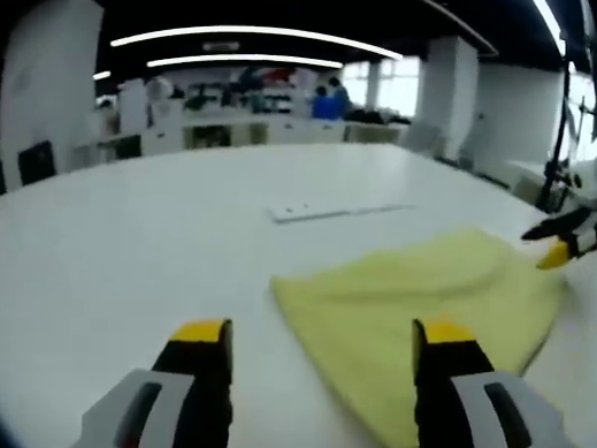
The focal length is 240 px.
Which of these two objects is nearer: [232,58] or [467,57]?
[467,57]

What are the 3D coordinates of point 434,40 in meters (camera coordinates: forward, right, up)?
(3.077, 2.448, 3.438)

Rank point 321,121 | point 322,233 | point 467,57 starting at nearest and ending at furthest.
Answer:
1. point 322,233
2. point 321,121
3. point 467,57

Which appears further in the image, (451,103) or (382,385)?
(451,103)

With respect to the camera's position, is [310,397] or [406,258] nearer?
[310,397]

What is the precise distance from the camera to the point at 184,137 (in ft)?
6.116

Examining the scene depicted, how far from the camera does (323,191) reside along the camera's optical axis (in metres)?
0.475

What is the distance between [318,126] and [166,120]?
1.419 metres

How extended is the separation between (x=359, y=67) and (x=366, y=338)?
6.852 m

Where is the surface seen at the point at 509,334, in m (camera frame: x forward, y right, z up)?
(0.155, 0.204, -0.112)

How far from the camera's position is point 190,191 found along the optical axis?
1.511ft

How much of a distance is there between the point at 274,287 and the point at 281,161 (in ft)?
1.649

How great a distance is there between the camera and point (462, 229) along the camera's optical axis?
34.9 cm

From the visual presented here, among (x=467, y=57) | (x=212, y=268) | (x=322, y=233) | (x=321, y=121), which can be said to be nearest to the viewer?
(x=212, y=268)

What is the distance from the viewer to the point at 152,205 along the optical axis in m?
0.398

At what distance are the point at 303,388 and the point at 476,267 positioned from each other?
0.257m

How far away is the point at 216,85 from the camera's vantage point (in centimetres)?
519.6

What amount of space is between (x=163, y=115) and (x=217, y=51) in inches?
177.53

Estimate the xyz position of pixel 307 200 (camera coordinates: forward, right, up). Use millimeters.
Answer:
(431, 16, 41)

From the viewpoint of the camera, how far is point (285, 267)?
0.873 ft

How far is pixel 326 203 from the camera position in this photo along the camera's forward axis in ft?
1.394

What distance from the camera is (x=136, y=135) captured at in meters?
1.649

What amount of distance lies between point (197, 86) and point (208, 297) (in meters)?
6.444
